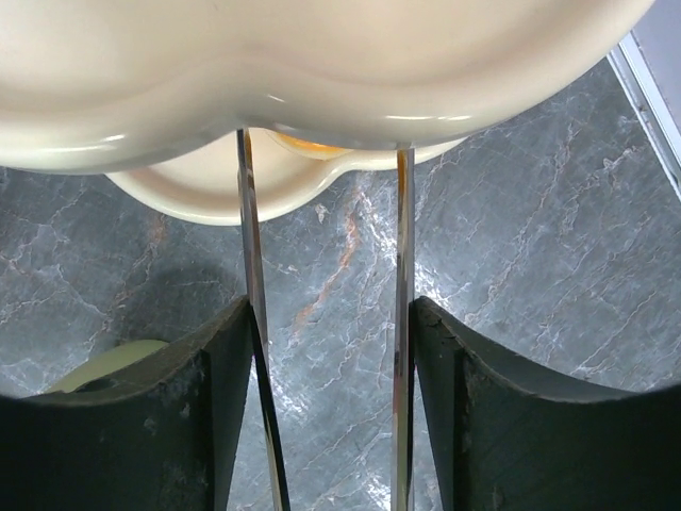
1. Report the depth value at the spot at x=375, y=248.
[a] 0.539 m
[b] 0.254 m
b
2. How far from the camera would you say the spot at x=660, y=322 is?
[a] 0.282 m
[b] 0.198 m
a
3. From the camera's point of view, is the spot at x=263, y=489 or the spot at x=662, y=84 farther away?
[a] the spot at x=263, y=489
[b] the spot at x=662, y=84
a
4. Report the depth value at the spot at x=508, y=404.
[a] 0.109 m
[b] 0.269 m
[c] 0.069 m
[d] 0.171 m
c
